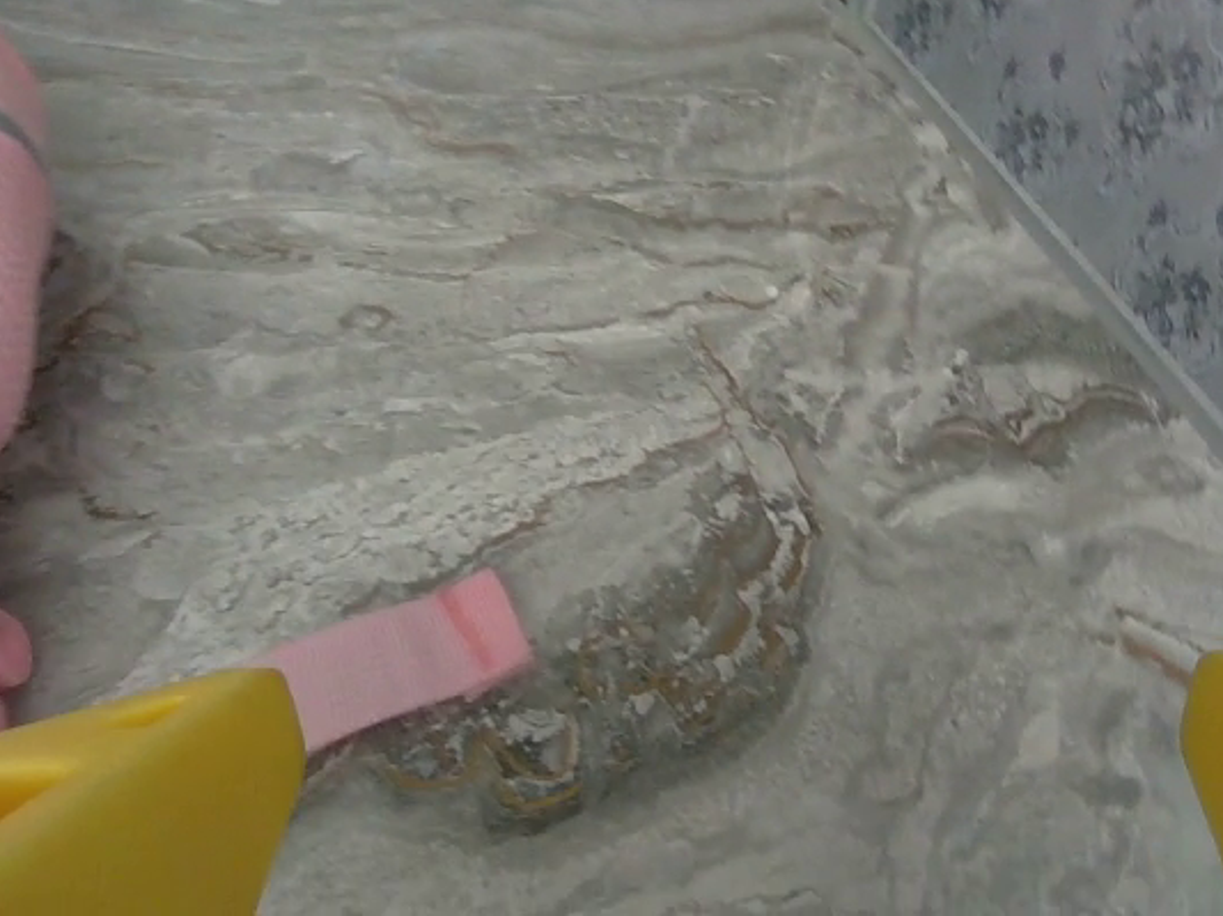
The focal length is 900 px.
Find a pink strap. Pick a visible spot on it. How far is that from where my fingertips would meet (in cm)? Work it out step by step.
Where the fingertips would meet: at (742, 705), depth ≈ 9.3 cm
Pink strap: at (379, 664), depth ≈ 19.1 cm
Forward = object depth - fingertip depth = 19.1 - 9.3 = 9.8 cm
Right of the fingertips ≈ -7.7 cm
Down from the fingertips ≈ 2.9 cm
Distance = √(forward² + right² + down²) = √(9.8² + (-7.7)² + 2.9²) = 12.8 cm
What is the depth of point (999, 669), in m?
0.212
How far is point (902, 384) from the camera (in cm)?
27.2
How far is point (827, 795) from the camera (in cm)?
18.7
